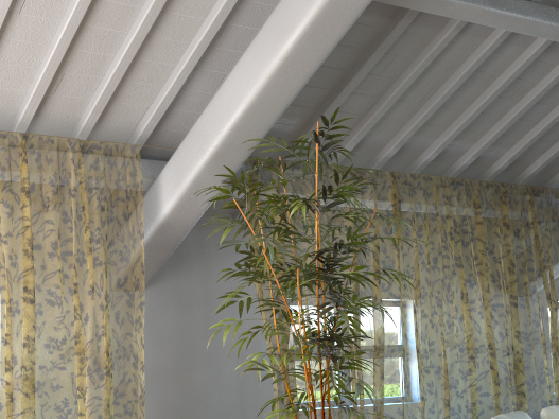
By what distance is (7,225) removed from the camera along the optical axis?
462 inches

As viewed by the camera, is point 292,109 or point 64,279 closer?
point 292,109

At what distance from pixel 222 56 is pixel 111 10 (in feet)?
2.94

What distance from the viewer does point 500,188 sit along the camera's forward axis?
42.5 feet

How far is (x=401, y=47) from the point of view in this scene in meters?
6.52

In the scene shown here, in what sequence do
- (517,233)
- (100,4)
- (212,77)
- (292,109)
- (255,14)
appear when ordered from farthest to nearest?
1. (517,233)
2. (292,109)
3. (212,77)
4. (255,14)
5. (100,4)

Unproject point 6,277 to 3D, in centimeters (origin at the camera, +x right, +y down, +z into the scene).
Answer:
(-337, 84, 1140)

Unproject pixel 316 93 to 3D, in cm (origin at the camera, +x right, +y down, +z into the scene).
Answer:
(26, -81, 668)

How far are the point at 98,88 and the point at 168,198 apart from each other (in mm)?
883

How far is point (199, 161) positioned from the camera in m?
5.97

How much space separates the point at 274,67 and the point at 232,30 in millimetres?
631

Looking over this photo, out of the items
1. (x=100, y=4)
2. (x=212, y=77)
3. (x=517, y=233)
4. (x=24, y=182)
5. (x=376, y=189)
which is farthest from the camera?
(x=24, y=182)

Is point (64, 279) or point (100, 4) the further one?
point (64, 279)

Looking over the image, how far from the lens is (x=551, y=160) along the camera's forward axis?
8439mm

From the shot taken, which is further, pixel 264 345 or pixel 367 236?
pixel 367 236

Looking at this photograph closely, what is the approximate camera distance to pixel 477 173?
837 cm

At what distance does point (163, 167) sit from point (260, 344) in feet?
6.17

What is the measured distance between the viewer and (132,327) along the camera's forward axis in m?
11.4

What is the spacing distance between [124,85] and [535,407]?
863 cm

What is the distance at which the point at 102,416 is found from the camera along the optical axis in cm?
1076

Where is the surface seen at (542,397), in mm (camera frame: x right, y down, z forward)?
(3498, 2510, 12836)

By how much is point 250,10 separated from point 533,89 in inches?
108

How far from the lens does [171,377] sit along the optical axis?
717 centimetres
